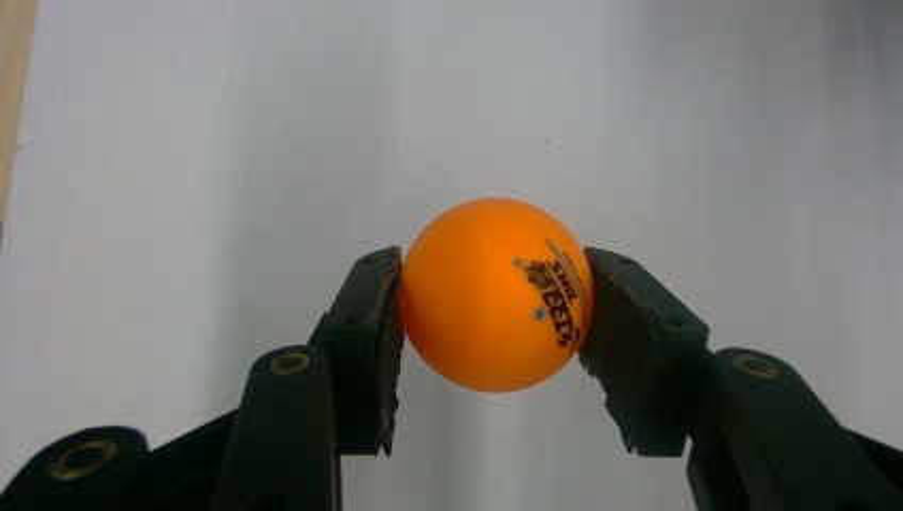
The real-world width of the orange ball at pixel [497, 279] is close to 1.3 inches.
